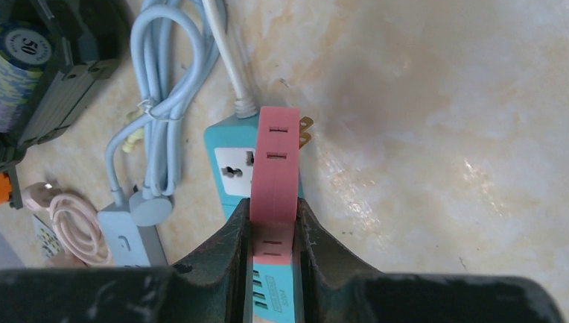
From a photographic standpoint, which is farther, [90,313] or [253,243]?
[253,243]

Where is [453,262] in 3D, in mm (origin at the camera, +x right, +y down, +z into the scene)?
(99, 59, 188)

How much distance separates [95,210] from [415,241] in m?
0.381

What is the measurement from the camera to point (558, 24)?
12.6 cm

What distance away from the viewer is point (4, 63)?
0.221m

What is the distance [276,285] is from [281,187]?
0.461ft

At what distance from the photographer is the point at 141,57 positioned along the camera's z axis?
0.213 m

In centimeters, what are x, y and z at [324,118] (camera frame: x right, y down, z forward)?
(2.4, -2.6, 19.5)

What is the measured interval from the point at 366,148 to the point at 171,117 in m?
0.140

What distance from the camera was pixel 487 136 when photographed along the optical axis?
154 millimetres

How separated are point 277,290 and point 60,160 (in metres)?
0.338

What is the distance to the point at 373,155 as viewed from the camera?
18.8cm

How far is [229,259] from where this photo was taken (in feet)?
0.262

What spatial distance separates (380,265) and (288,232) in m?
0.127

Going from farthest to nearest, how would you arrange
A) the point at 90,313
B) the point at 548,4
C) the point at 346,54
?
1. the point at 346,54
2. the point at 548,4
3. the point at 90,313

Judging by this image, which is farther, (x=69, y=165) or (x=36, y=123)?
(x=69, y=165)

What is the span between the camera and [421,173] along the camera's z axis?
0.582ft

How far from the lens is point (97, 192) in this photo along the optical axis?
1.252ft

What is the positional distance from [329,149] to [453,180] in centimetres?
7.1

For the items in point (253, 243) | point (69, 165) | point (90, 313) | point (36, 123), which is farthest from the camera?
point (69, 165)

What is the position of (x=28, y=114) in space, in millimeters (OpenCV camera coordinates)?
(-219, -40, 272)

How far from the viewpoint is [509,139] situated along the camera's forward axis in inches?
5.90

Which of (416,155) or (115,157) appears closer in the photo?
(416,155)
